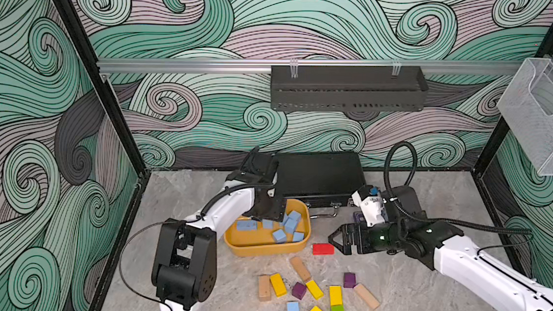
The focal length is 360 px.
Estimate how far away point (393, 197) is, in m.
0.657
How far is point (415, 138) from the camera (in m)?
1.194
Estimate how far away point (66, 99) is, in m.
0.885
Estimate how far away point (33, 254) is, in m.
0.775
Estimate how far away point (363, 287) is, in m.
0.946
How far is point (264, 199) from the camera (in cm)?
79.9
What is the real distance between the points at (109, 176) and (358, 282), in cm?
80.0
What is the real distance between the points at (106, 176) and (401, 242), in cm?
87.8
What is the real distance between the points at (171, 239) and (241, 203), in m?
0.167
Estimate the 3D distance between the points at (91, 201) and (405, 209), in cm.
83.9
